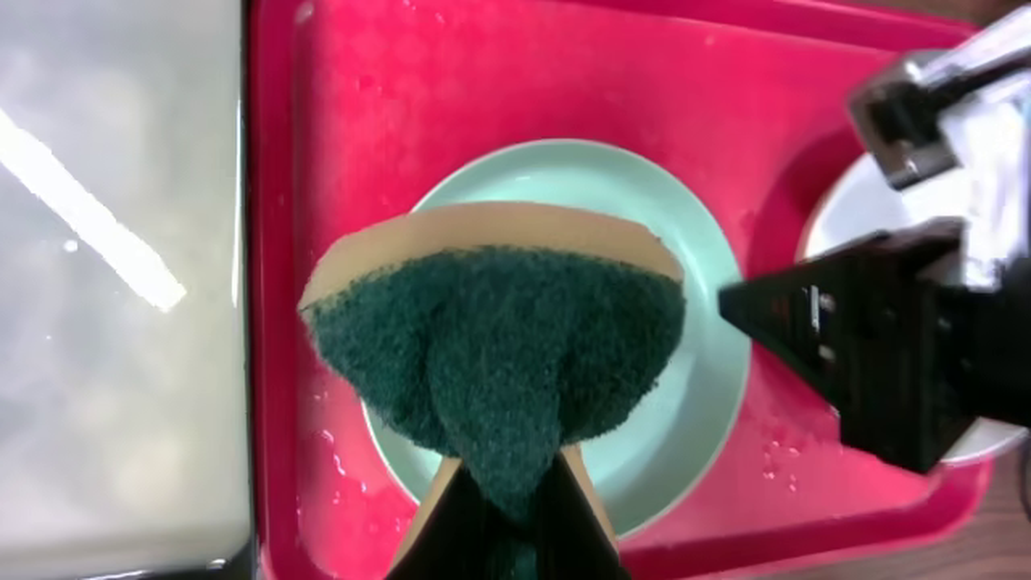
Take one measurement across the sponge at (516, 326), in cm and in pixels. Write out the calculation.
True span ~ 4.9 cm
Edge pixels: (391, 221), (625, 418)
Apparent span = sqrt((625 - 391)**2 + (418 - 221)**2) = 306 px
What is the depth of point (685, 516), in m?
0.273
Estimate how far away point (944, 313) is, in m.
0.163
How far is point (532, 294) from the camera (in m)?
0.073
